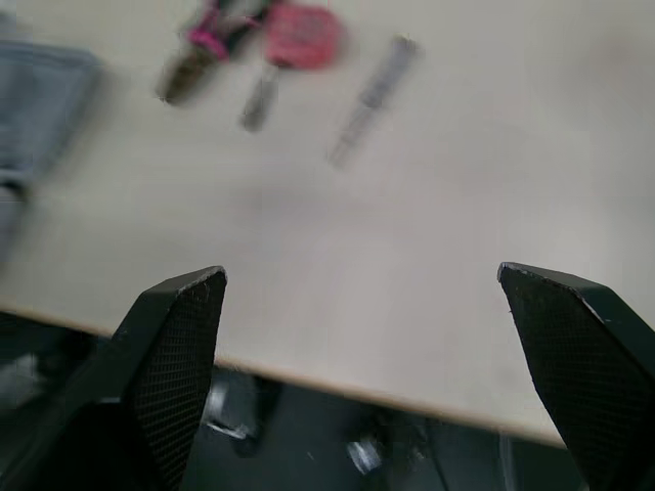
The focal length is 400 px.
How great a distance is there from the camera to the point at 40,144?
12.36 inches

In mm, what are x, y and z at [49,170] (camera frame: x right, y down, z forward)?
(-219, -60, 312)

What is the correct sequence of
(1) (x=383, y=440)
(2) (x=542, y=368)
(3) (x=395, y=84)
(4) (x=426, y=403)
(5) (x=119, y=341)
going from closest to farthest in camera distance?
(5) (x=119, y=341) < (2) (x=542, y=368) < (4) (x=426, y=403) < (3) (x=395, y=84) < (1) (x=383, y=440)

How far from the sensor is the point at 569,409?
2.95 inches

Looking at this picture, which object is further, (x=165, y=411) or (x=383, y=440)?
(x=383, y=440)

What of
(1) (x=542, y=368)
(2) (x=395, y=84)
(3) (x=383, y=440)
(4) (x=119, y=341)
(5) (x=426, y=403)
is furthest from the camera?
(3) (x=383, y=440)

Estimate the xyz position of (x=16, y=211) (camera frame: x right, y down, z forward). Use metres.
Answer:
(-0.233, -0.027, 0.296)

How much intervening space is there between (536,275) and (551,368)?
0.064 feet

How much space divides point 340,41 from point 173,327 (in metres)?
0.32

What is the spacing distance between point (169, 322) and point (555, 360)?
73mm

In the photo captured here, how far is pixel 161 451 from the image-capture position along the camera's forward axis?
0.06 meters

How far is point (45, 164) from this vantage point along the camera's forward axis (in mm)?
309

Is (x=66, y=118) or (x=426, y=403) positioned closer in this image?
(x=426, y=403)

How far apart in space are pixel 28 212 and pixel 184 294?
30.7 cm

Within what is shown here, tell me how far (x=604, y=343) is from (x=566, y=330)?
1.0 centimetres

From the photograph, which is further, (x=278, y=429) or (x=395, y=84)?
(x=278, y=429)

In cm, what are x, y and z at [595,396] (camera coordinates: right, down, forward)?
(4.5, 2.5, 6.7)

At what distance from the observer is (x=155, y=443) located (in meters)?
0.06

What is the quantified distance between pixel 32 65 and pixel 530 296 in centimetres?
42.5

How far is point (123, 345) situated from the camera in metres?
0.06

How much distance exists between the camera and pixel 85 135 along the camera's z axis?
322 mm

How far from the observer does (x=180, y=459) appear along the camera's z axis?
0.07m

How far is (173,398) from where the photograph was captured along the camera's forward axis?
69 mm
